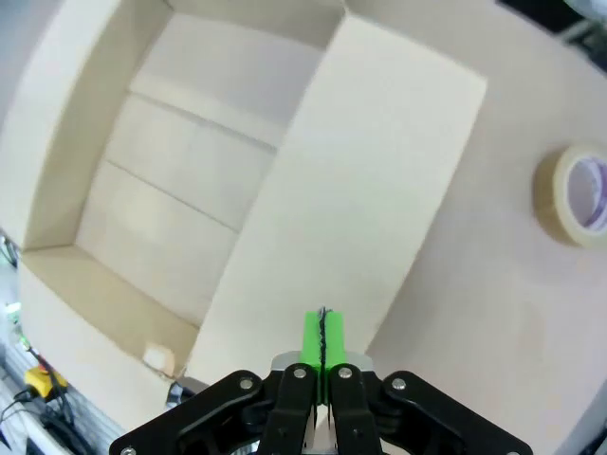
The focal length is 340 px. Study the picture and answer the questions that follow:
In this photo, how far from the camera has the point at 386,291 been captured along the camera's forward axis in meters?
0.25

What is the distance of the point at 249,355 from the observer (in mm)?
266

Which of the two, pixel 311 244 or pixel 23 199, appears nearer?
pixel 311 244

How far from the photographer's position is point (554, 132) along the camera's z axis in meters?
0.30

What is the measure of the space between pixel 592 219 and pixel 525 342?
15.9cm

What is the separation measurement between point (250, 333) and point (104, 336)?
14.8cm

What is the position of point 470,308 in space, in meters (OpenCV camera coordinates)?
(0.175, 0.075, 0.327)

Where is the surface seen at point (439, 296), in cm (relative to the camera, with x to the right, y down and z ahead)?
(13.9, 6.1, 33.2)

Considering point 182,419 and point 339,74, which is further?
point 339,74

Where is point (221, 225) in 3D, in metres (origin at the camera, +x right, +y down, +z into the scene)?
(-0.089, -0.013, 0.363)

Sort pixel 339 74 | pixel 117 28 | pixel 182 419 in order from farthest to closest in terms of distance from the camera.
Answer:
pixel 117 28 > pixel 339 74 > pixel 182 419

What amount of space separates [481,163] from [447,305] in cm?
15.2

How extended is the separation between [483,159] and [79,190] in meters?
0.47

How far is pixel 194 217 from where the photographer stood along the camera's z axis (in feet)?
1.21

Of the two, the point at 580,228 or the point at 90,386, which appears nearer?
the point at 580,228

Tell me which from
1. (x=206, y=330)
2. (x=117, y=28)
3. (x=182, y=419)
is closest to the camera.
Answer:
(x=182, y=419)

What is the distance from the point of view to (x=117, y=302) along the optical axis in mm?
339

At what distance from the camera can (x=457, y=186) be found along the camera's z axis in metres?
0.32

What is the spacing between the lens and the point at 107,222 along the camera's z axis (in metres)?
0.39

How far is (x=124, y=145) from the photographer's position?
0.38 metres

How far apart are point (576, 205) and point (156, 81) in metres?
0.52

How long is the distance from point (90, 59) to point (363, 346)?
15.55 inches

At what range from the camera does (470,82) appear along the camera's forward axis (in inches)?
9.10
